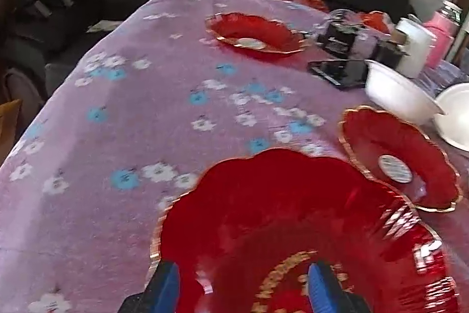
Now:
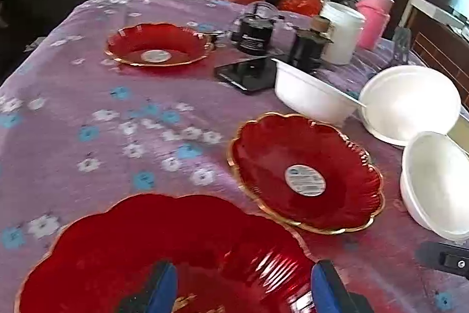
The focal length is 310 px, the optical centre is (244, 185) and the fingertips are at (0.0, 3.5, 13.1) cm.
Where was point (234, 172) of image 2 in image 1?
[345, 148]
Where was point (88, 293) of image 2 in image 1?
[222, 232]
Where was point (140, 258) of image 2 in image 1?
[269, 209]
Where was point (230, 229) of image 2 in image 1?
[355, 190]
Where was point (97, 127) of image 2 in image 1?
[207, 94]
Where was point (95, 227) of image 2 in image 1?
[237, 170]
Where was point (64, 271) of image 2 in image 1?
[206, 205]
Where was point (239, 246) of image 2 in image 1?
[358, 207]
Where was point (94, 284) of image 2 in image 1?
[226, 226]
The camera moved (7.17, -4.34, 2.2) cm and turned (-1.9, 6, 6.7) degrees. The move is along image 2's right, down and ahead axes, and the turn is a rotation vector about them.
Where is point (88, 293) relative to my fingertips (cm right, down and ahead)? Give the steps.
Same point in image 1: (222, 232)
Lens distortion: too large to triangulate
Estimated depth: about 18.3 cm
Right of the camera: about -10.6 cm
Down from the camera: about 7.3 cm
From the fingertips = (right, down, depth) - fingertips = (-10.6, 7.3, 18.3) - (0.0, 3.5, 13.1) = (-10.6, 3.8, 5.2) cm
Between the fingers? no
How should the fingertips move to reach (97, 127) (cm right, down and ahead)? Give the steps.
Same point in image 1: (207, 94)
Lens distortion: too large to triangulate
Estimated depth: about 30.7 cm
Right of the camera: about -15.9 cm
Down from the camera: about -6.3 cm
From the fingertips = (right, down, depth) - fingertips = (-15.9, -6.3, 30.7) - (0.0, 3.5, 13.1) = (-15.9, -9.8, 17.6) cm
Between the fingers? no
